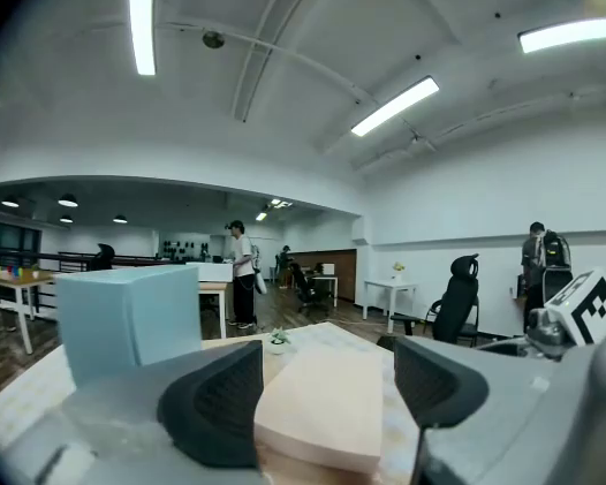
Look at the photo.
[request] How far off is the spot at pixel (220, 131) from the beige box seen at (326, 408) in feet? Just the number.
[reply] 10.9
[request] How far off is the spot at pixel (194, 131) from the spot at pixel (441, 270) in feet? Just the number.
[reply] 14.4
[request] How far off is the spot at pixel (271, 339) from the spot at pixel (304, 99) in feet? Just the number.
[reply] 9.6
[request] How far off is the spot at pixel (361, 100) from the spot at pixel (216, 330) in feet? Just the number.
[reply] 12.9
